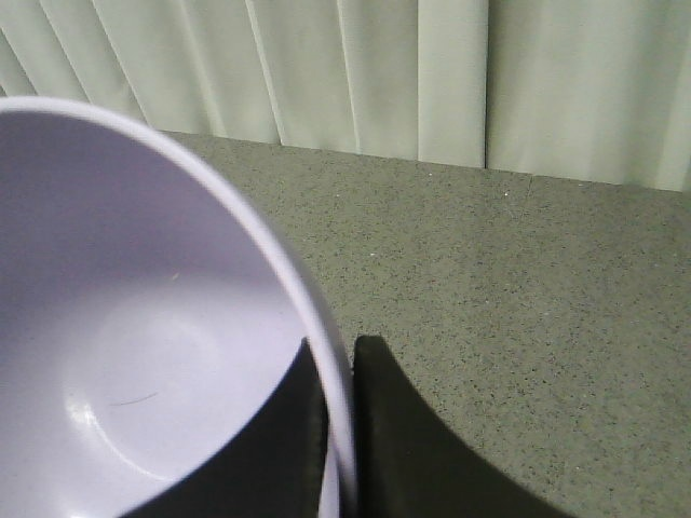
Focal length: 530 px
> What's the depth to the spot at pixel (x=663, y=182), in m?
~0.664 m
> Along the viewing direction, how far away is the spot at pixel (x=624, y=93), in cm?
~61.8 cm
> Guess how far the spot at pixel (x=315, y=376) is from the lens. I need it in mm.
~96 mm
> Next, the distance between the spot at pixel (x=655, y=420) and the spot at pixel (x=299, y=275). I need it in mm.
~463 mm
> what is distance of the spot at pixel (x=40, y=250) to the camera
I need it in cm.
~14.8 cm
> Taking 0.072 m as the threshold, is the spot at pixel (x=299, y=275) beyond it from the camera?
yes
